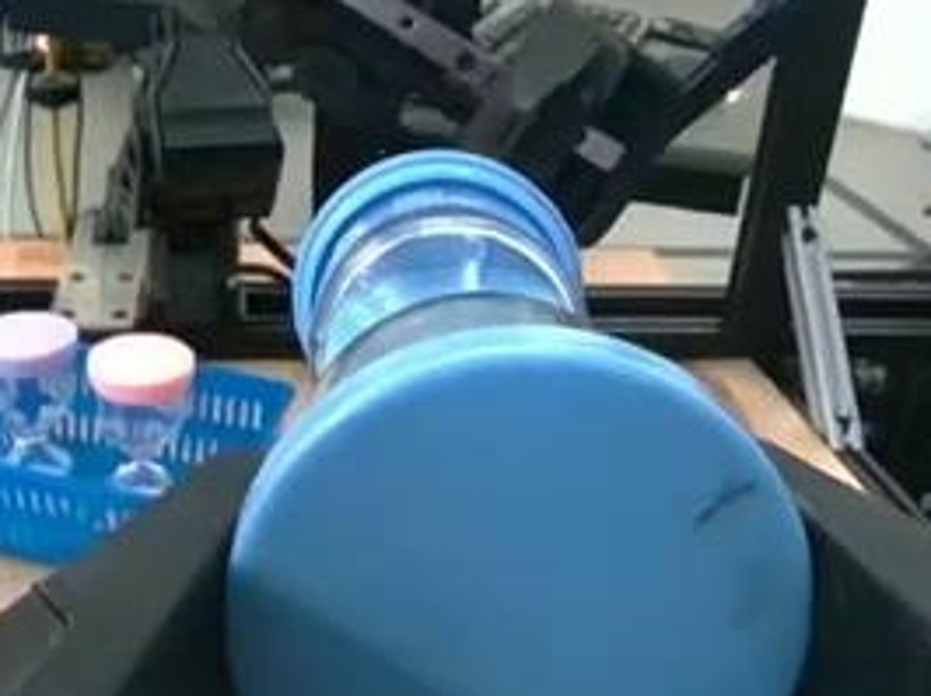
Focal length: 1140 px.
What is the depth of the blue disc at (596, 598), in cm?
8.4
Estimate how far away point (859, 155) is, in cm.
371.5
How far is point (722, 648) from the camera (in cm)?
8.5
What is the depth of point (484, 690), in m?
0.085
